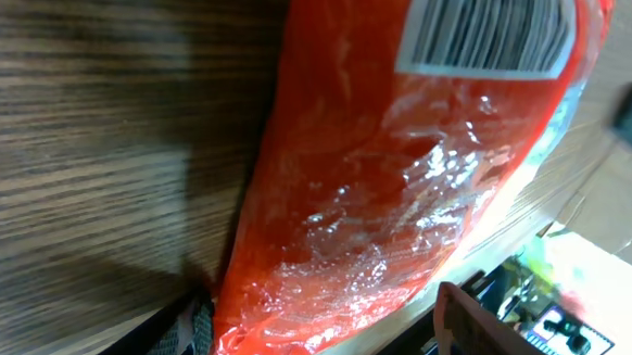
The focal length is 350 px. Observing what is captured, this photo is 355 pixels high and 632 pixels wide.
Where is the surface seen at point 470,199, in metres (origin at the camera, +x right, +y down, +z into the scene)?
(0.045, 0.006, 0.102)

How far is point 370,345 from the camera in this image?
0.284m

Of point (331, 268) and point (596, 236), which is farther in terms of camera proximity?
point (596, 236)

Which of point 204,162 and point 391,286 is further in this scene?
point 391,286

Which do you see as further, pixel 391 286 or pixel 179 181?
pixel 391 286

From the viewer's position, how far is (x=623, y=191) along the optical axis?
0.608m

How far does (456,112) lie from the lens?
74 mm

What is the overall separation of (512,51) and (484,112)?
0.014 metres

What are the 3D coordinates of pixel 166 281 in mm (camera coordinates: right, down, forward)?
(-37, 26, 88)

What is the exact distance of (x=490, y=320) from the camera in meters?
0.070

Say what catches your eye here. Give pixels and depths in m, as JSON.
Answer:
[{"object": "bag", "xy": [388, 199], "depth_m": 0.081}]

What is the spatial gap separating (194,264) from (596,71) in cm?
27.2

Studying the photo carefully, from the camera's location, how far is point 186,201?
3.02 inches

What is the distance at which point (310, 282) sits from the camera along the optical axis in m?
0.094

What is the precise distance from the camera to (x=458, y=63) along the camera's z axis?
0.216 ft

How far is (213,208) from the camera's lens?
3.26 inches

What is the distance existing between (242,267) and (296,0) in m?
0.063

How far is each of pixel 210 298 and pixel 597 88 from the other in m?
0.307
